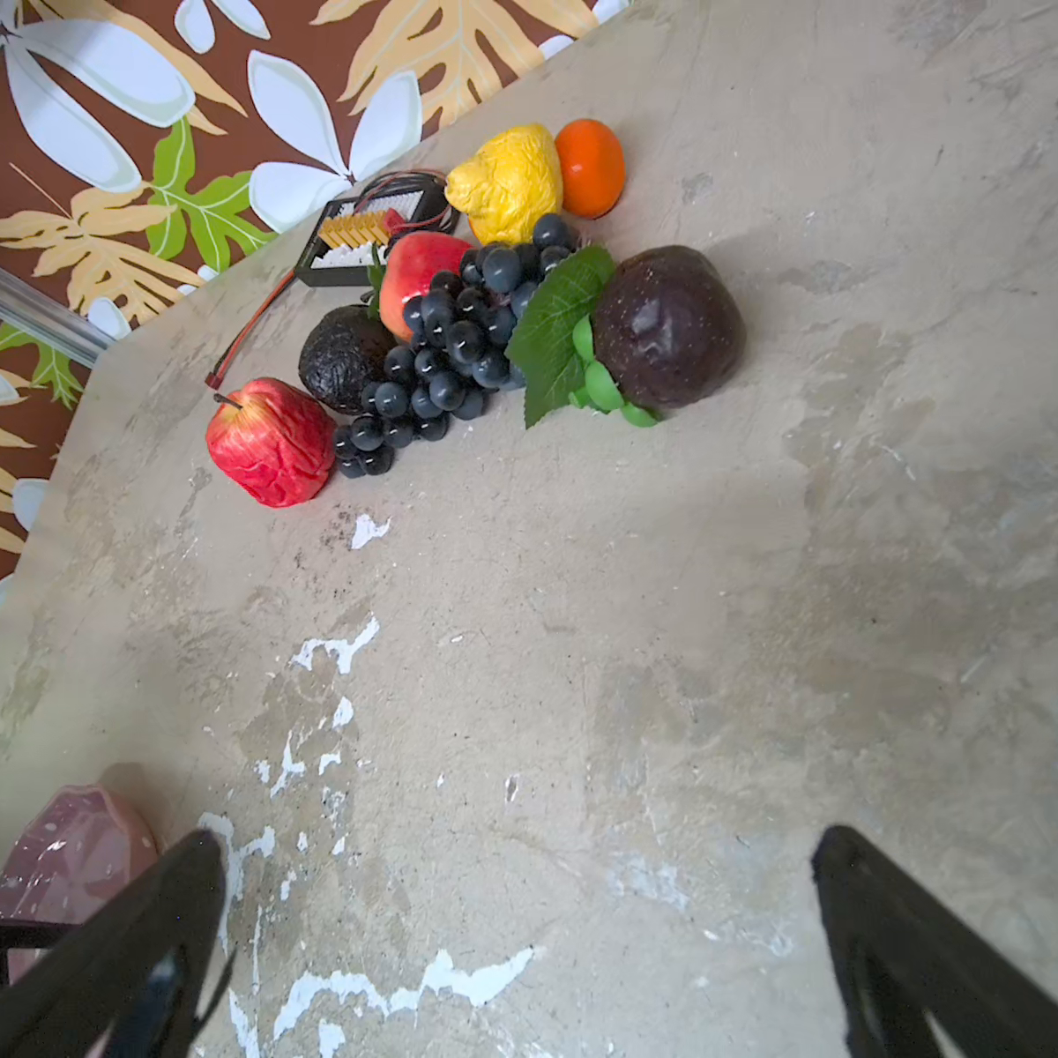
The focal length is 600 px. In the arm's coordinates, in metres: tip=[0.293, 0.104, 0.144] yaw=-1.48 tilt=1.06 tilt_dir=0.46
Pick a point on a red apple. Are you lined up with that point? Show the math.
Red apple: at (271, 428)
Spot straight below the gripper: (735, 869)
Error right in the image ≈ -0.211 m
Error up in the image ≈ 0.207 m
Image right, in the arm's axes = (cos(yaw), sin(yaw)) = (cos(-1.48), sin(-1.48)) = (0.091, -0.996)
Image up, in the arm's axes = (-sin(yaw), cos(yaw)) = (0.996, 0.091)
Move = error right * image right + error up * image up = -0.211 * (0.091, -0.996) + 0.207 * (0.996, 0.091) = (0.187, 0.229) m
New position = tip + move = (0.293, 0.104) + (0.187, 0.229) = (0.480, 0.333) m
Distance to move = sqrt(0.187^2 + 0.229^2) = 0.296 m
Lined up (within 0.02 m)? 0.296 >= 0.02, so no
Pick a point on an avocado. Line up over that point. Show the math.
Avocado: at (347, 346)
Spot straight below the gripper: (735, 869)
Error right in the image ≈ -0.163 m
Error up in the image ≈ 0.244 m
Image right, in the arm's axes = (cos(yaw), sin(yaw)) = (cos(-1.48), sin(-1.48)) = (0.091, -0.996)
Image up, in the arm's axes = (-sin(yaw), cos(yaw)) = (0.996, 0.091)
Move = error right * image right + error up * image up = -0.163 * (0.091, -0.996) + 0.244 * (0.996, 0.091) = (0.228, 0.185) m
New position = tip + move = (0.293, 0.104) + (0.228, 0.185) = (0.521, 0.289) m
Distance to move = sqrt(0.228^2 + 0.185^2) = 0.294 m
Lined up before moving (within 0.02 m)? 0.294 >= 0.02, so no
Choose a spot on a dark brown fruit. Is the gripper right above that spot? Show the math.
Dark brown fruit: at (665, 317)
Spot straight below the gripper: (735, 869)
Error right in the image ≈ 0.017 m, after correcting for the viewing angle (in raw pixels, the point is left of the landing spot)
Error up in the image ≈ 0.167 m
Image right, in the arm's axes = (cos(yaw), sin(yaw)) = (cos(-1.48), sin(-1.48)) = (0.091, -0.996)
Image up, in the arm's axes = (-sin(yaw), cos(yaw)) = (0.996, 0.091)
Move = error right * image right + error up * image up = 0.017 * (0.091, -0.996) + 0.167 * (0.996, 0.091) = (0.168, -0.002) m
New position = tip + move = (0.293, 0.104) + (0.168, -0.002) = (0.461, 0.102) m
Distance to move = sqrt(0.168^2 + (-0.002)^2) = 0.168 m
Lined up (within 0.02 m)? 0.168 >= 0.02, so no
